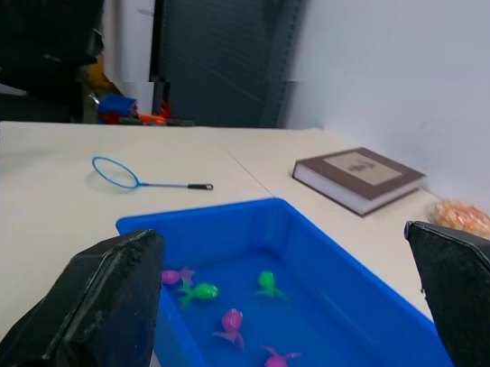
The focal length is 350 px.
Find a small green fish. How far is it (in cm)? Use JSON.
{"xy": [206, 291], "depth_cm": 32.6}
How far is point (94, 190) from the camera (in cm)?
49.0
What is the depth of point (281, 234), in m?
0.40
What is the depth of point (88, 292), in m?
0.06
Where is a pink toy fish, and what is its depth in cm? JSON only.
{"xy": [232, 320], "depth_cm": 30.8}
